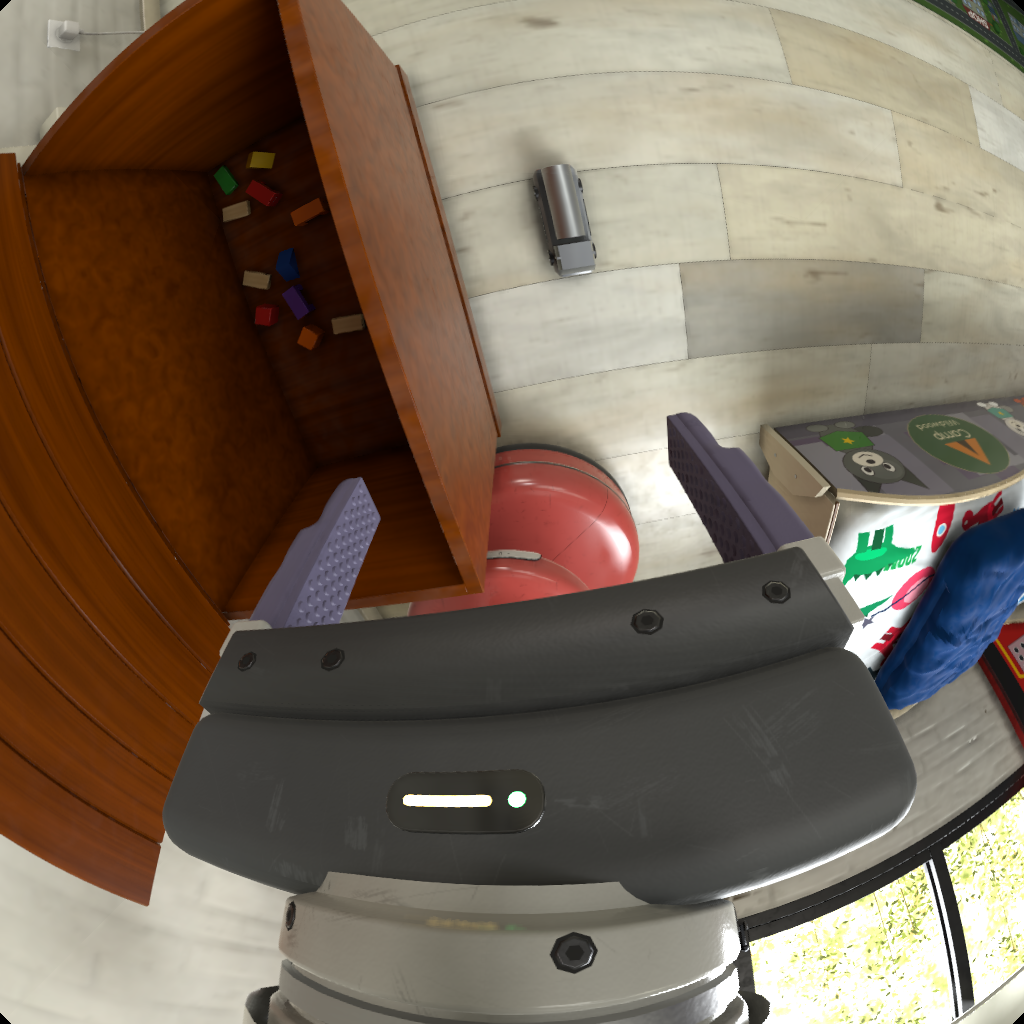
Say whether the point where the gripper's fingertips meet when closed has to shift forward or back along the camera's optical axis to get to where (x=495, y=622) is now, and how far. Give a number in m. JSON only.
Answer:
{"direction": "back", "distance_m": 0.087}

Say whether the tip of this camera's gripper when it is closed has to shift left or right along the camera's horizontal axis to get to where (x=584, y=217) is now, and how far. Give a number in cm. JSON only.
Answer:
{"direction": "right", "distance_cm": 12.1}

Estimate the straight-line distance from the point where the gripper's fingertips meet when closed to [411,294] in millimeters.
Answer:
325

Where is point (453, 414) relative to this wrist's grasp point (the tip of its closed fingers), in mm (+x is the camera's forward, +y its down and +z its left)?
(335, -97, 68)

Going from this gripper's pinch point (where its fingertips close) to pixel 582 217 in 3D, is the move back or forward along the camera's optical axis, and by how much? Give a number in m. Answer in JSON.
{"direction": "forward", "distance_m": 0.450}

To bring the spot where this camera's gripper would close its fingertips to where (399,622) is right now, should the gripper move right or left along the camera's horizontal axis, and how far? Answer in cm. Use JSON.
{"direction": "left", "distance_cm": 1.9}

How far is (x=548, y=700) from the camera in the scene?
5.2 centimetres

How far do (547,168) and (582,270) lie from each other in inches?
7.43

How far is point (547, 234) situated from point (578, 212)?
73 mm

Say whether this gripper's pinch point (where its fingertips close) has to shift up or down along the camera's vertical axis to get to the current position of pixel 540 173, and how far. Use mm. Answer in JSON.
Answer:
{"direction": "up", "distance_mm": 543}

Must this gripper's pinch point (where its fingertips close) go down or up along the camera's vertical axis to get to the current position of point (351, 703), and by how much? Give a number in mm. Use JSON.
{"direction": "down", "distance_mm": 44}

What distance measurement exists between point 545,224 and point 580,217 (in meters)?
0.067

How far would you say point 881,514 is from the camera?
633 mm

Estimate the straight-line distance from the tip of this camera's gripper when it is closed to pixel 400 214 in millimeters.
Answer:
399

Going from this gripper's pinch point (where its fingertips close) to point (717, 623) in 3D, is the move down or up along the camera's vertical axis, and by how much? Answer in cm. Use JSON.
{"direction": "down", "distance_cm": 3.1}

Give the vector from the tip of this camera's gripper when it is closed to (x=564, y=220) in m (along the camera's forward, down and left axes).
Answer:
(0.423, -0.447, -0.083)

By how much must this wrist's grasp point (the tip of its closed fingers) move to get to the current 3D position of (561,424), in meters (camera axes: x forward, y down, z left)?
(0.717, -0.164, -0.101)

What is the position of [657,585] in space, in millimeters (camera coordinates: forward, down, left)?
(63, 11, -22)

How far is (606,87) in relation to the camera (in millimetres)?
475

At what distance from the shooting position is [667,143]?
53.2cm
